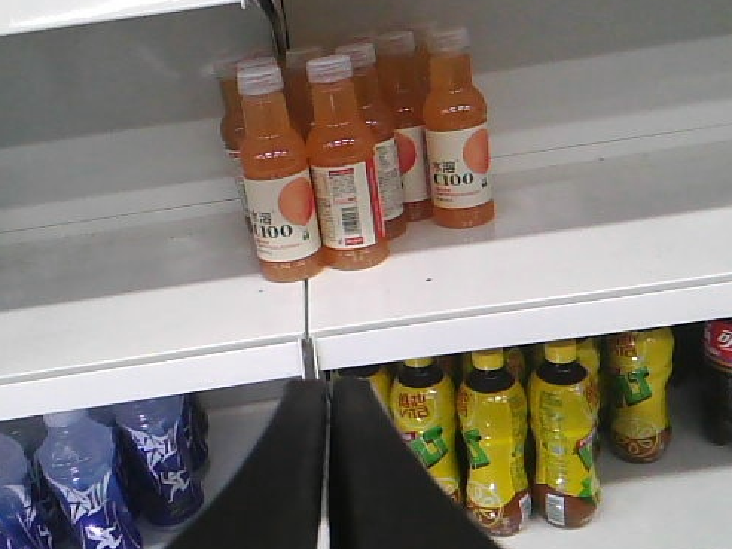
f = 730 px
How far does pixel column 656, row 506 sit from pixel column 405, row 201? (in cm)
40.9 cm
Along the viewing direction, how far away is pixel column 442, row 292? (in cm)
64.2 cm
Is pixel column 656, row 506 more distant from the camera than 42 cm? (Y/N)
Y
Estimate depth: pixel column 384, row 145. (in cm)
72.0 cm
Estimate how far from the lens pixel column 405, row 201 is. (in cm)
79.2 cm
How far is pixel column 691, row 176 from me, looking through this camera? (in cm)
81.8 cm
